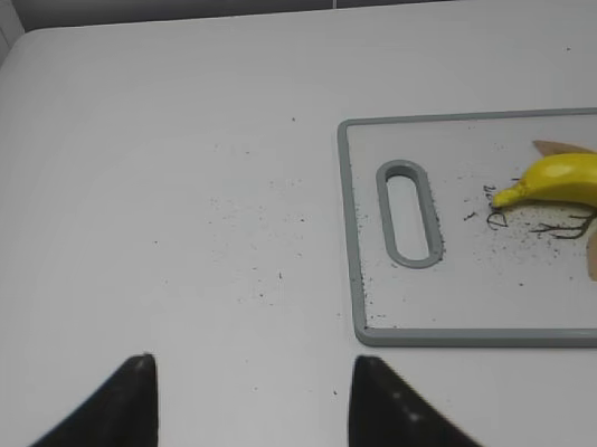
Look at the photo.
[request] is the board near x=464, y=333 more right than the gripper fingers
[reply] yes
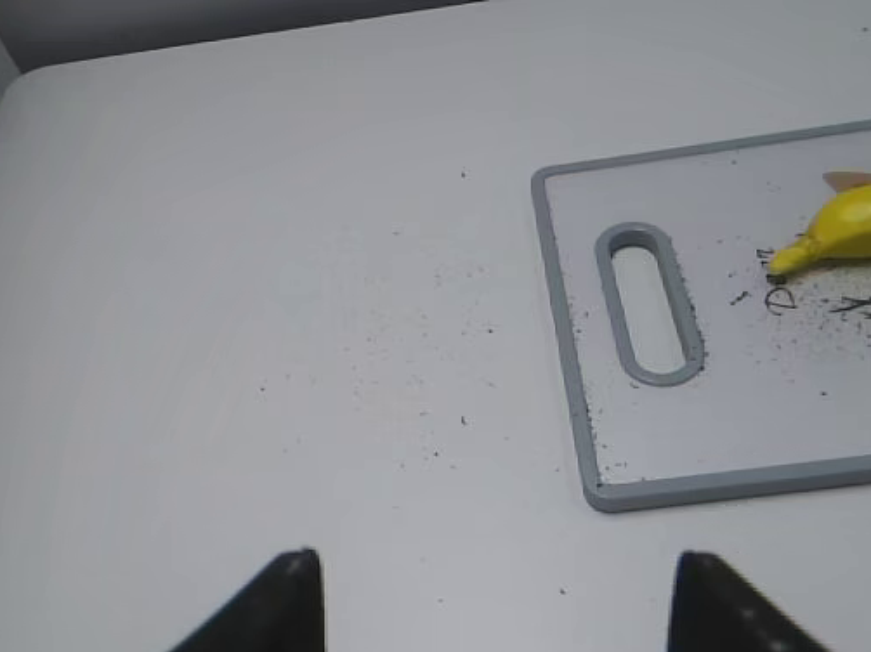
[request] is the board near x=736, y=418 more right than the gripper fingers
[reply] yes
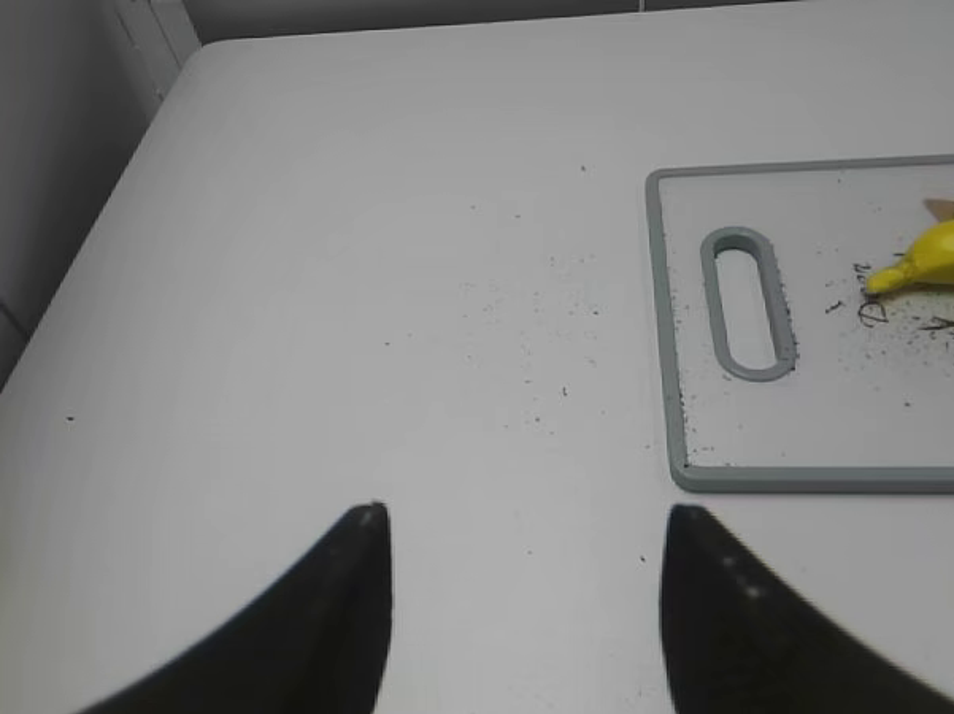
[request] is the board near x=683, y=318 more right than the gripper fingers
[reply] yes
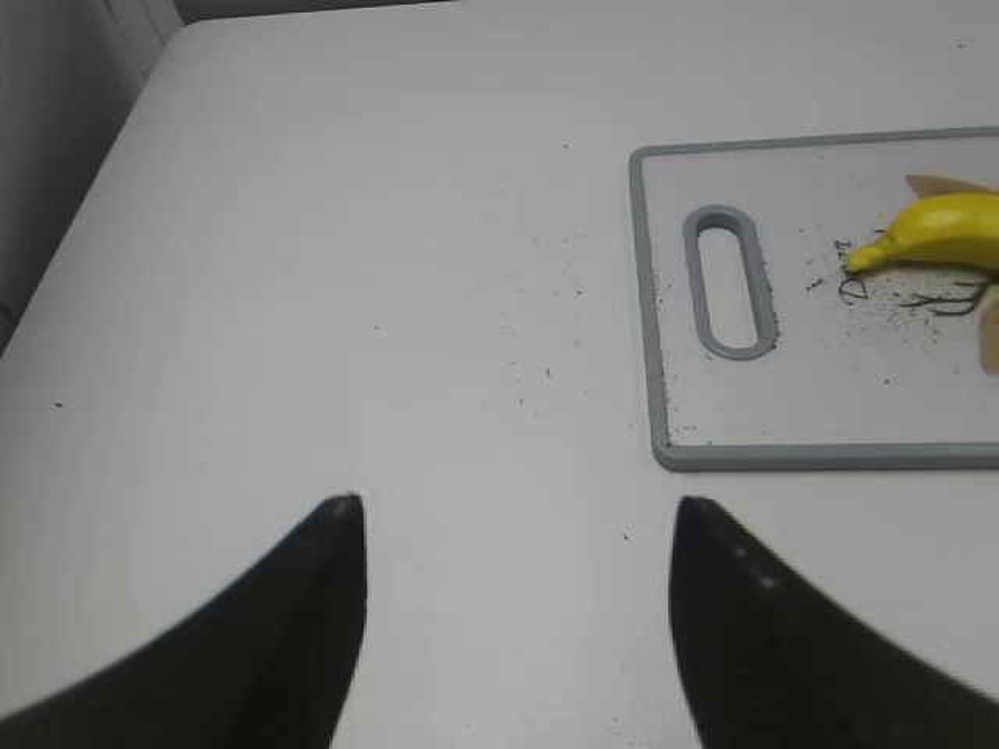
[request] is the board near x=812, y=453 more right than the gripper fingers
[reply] yes
